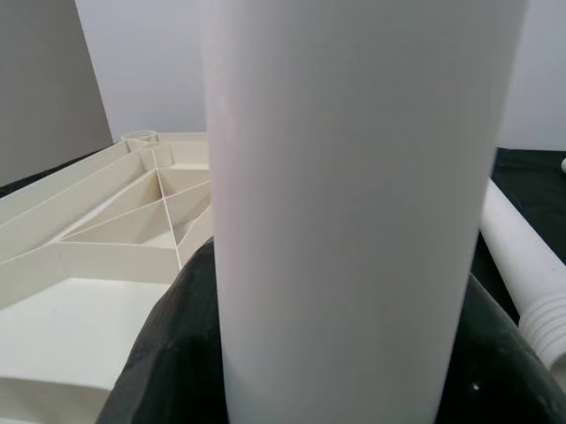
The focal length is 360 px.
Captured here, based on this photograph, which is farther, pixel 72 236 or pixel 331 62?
pixel 72 236

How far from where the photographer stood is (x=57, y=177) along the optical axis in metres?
0.430

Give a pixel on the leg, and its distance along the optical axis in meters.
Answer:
[355, 220], 0.054 meters

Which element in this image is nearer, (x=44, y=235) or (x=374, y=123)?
(x=374, y=123)

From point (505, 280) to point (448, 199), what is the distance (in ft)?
0.777

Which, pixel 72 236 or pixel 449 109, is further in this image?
pixel 72 236

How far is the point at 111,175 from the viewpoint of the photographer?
457 millimetres

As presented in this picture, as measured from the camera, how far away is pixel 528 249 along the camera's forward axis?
24.3 centimetres

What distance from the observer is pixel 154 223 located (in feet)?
1.141

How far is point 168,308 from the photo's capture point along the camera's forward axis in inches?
2.48

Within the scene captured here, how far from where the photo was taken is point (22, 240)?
32.5cm

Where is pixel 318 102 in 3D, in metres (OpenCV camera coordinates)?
(0.005, -0.015, 0.050)

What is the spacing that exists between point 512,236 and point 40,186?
0.467 metres

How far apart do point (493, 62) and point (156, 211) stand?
345 millimetres

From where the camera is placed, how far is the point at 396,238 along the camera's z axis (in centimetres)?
5.5

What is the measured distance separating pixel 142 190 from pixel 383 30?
1.371ft

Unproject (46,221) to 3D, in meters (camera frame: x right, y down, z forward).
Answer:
(-0.235, 0.014, 0.352)

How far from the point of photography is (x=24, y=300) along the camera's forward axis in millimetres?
269
